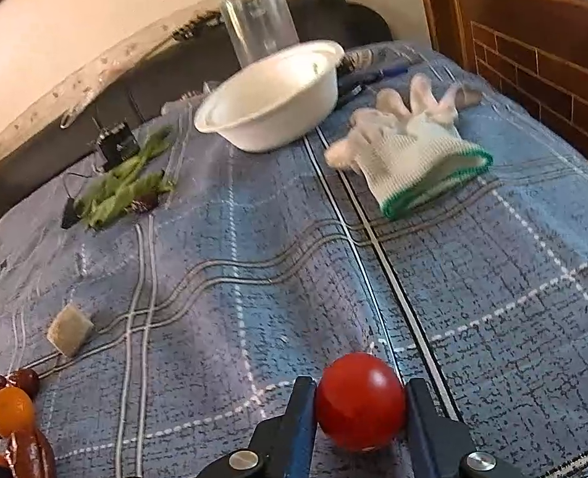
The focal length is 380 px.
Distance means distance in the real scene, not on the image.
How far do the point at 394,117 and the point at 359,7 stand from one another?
1.138 meters

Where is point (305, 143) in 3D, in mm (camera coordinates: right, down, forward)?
(8, -83, 323)

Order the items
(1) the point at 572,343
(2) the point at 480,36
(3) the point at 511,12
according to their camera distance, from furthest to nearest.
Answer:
(2) the point at 480,36 → (3) the point at 511,12 → (1) the point at 572,343

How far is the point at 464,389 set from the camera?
11.9 cm

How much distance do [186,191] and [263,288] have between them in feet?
0.570

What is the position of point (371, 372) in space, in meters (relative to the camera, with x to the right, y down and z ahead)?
(0.022, 0.038, 0.102)

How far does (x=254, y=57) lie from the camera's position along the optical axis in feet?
1.438

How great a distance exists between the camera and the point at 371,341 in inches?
5.82

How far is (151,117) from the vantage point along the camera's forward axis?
1.266 metres

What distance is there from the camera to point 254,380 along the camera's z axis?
15.4cm

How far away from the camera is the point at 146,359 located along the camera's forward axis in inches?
7.64

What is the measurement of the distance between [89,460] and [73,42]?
5.728 ft

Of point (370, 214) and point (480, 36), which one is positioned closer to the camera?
point (370, 214)

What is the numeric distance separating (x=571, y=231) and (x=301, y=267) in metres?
0.138

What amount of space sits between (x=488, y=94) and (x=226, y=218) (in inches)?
9.85

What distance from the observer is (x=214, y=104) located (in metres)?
0.373

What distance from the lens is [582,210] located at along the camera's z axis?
0.156 meters

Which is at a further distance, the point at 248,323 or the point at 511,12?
the point at 511,12

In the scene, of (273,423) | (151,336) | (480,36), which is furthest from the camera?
(480,36)

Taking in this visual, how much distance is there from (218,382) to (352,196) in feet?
0.449

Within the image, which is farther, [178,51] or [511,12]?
[178,51]

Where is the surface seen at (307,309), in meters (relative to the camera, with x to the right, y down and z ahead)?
(0.006, 0.033, 0.176)

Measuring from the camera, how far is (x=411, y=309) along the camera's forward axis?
0.512 ft
